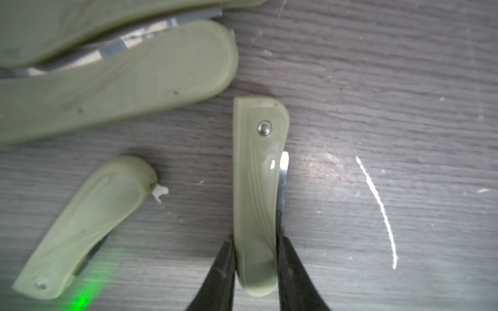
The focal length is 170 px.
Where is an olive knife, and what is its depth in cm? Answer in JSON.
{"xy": [257, 175], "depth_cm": 7.1}
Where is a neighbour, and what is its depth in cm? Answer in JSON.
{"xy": [86, 226], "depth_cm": 7.6}
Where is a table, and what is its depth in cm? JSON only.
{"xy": [377, 80], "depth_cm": 6.9}
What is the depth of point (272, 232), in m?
0.079
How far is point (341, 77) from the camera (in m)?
0.068
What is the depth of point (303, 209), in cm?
8.6
